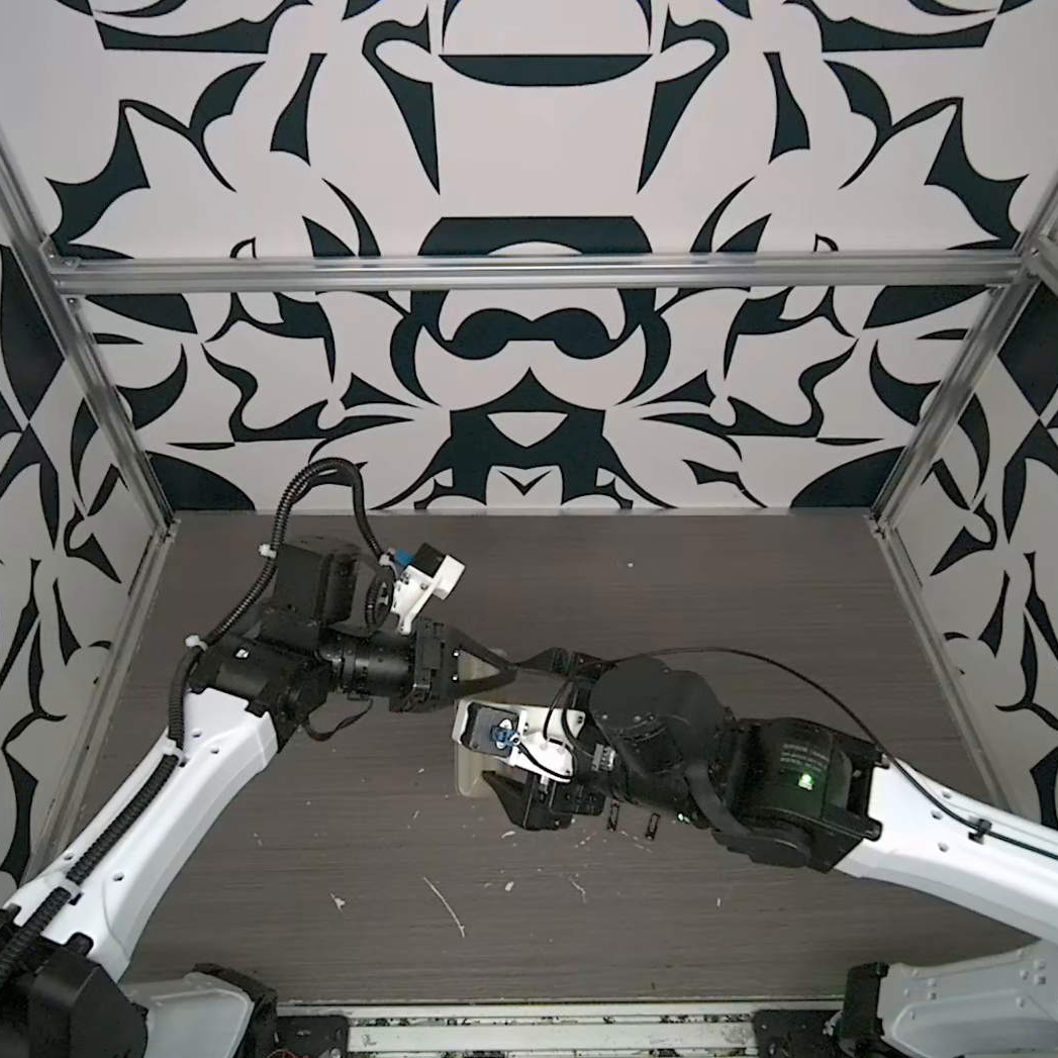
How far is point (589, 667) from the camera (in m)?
0.600
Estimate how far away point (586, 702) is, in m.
0.473
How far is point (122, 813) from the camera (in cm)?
45.1
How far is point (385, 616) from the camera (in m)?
0.668
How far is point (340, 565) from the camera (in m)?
0.605
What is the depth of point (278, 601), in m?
0.598
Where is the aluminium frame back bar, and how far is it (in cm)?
(79, 276), 94.2 cm
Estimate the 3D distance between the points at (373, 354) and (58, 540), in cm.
48.5
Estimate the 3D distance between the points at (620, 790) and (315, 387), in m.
0.790
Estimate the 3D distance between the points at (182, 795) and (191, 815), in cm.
1.7
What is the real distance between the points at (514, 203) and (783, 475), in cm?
60.9
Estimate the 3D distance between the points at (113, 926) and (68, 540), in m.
0.750
